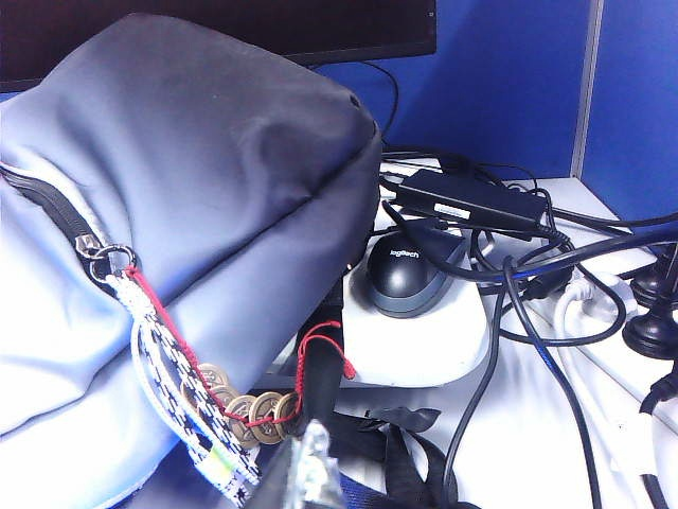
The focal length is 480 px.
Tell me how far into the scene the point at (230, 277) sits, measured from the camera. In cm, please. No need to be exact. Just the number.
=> 26
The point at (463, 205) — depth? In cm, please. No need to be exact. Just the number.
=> 45
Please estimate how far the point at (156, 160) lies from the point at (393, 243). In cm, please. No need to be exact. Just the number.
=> 17
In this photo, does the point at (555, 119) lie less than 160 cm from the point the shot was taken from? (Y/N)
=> Y.
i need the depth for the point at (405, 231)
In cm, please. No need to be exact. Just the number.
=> 36
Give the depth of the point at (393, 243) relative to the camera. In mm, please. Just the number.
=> 350
